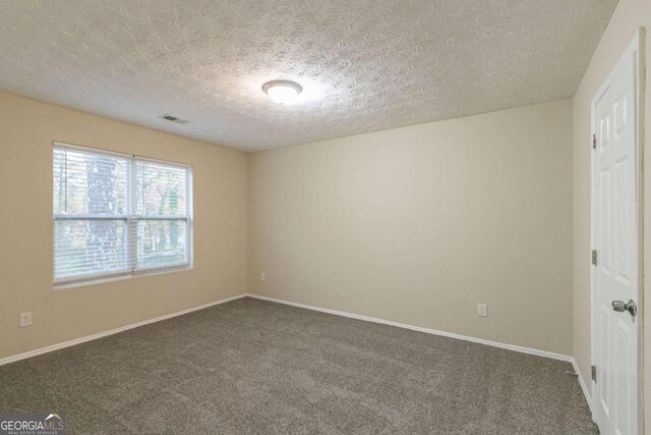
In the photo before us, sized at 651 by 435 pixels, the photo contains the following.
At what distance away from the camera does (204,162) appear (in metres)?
4.61

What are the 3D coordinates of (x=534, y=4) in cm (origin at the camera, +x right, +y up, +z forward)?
(109, 111, 165)

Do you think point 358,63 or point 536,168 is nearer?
point 358,63

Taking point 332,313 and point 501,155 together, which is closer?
point 501,155

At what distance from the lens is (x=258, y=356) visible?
3010mm

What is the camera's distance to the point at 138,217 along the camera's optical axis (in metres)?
3.88

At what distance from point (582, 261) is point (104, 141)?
4.73m

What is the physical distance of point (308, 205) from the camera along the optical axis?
4.62 metres

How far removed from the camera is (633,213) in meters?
1.43

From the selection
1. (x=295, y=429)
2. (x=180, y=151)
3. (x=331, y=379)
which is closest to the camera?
(x=295, y=429)

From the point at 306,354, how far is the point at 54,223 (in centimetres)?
282

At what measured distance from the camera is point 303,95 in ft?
9.26

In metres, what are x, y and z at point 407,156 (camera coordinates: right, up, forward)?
(0.98, 0.73, 3.78)

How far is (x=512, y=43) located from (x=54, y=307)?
177 inches

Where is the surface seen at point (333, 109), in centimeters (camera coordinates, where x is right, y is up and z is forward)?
(8, 109, 320)

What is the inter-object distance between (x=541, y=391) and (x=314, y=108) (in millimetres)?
3063

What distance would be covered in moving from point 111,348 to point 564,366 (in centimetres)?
423

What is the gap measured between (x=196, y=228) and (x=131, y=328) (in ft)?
4.77

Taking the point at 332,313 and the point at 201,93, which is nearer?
the point at 201,93

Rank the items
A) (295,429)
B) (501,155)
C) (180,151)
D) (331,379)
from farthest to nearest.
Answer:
(180,151)
(501,155)
(331,379)
(295,429)

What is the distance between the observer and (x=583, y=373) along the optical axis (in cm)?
243

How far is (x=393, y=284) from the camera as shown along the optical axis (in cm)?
390

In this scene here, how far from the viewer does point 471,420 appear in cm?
206
